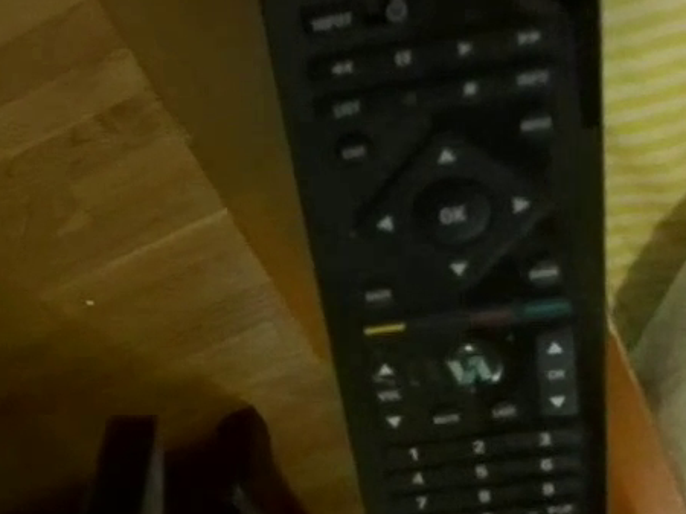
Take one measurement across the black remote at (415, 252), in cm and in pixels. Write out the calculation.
True span ≈ 5.4 cm
Edges: (314, 266), (601, 228)
Span in the image = √((601 - 314)² + (266 - 228)²) = 290 px
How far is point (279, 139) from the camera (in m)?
0.232
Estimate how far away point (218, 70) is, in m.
0.223
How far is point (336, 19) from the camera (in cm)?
18.5
